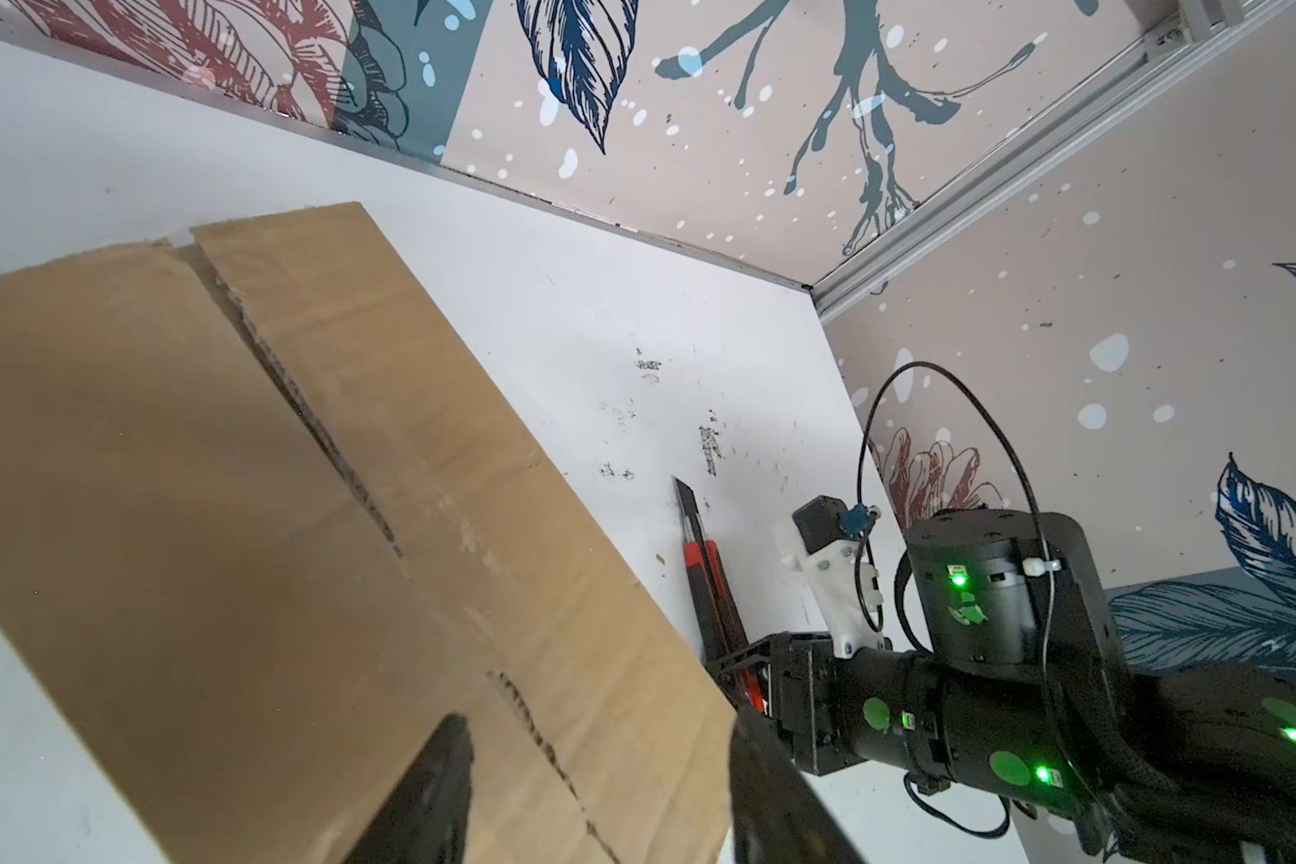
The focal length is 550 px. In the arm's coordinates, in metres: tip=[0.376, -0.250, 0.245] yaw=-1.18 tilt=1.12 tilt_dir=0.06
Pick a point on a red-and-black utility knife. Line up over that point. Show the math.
Red-and-black utility knife: at (717, 613)
Going straight down, the gripper lands at: (450, 753)
Error right in the picture ≈ 0.253 m
Error up in the picture ≈ 0.094 m
Picture right, in the arm's axes = (cos(yaw), sin(yaw)) = (cos(-1.18), sin(-1.18)) = (0.381, -0.925)
Picture up, in the arm's axes = (-sin(yaw), cos(yaw)) = (0.925, 0.381)
Move = error right × picture right + error up × picture up = 0.253 × (0.381, -0.925) + 0.094 × (0.925, 0.381) = (0.183, -0.198) m
Goal = tip + move = (0.376, -0.250) + (0.183, -0.198) = (0.559, -0.448) m
Distance to move = √(0.183² + (-0.198)²) = 0.270 m
Already lined up (within 0.02 m)? 0.270 ≥ 0.02, so no
